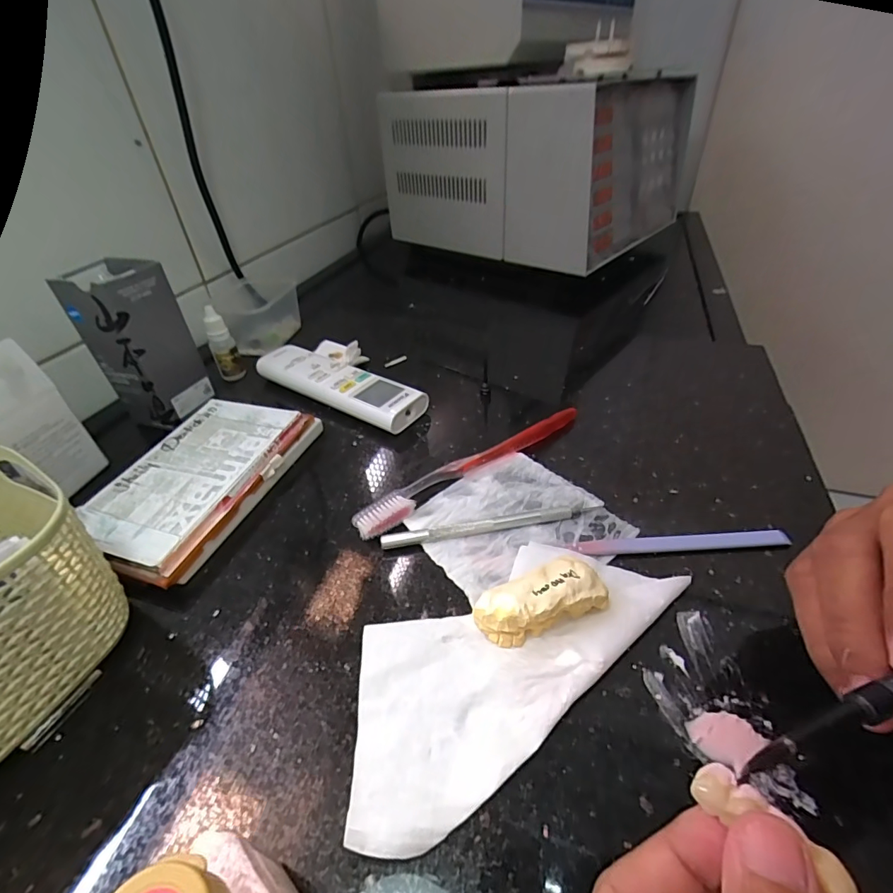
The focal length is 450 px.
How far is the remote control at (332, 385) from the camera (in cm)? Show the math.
Opposite edges: (259, 358), (420, 417)
True size across the line of sight ≈ 15.3 cm
Size in the image = sqrt((420 - 259)^2 + (417 - 358)^2) = 171 px
Distance from the camera = focal length * true size / size in the image = 450 * 15.3 / 171 = 40.3 cm
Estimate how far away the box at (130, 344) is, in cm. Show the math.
Opposite edges: (96, 261), (190, 414)
True size across the line of sight ≈ 15.5 cm
Size in the image = sqrt((190 - 96)^2 + (414 - 261)^2) = 180 px
Distance from the camera = focal length * true size / size in the image = 450 * 15.5 / 180 = 38.8 cm
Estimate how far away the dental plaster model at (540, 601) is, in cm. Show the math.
Opposite edges: (478, 628), (600, 575)
True size across the line of sight ≈ 6.4 cm
Size in the image = sqrt((600 - 478)^2 + (628 - 575)^2) = 133 px
Distance from the camera = focal length * true size / size in the image = 450 * 6.4 / 133 = 21.7 cm
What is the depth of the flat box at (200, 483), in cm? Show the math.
Opposite edges: (113, 569), (303, 413)
True size across the line of sight ≈ 17.0 cm
Size in the image = sqrt((303 - 113)^2 + (569 - 413)^2) = 246 px
Distance from the camera = focal length * true size / size in the image = 450 * 17.0 / 246 = 31.1 cm
